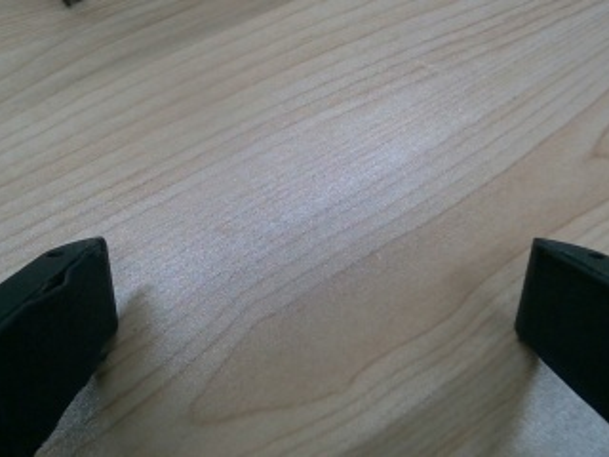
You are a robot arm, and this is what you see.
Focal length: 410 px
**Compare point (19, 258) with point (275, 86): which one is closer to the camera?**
It looks like point (19, 258) is nearer.

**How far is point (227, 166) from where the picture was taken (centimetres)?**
Its depth is about 11.5 cm.

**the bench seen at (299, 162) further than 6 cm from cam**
Yes.

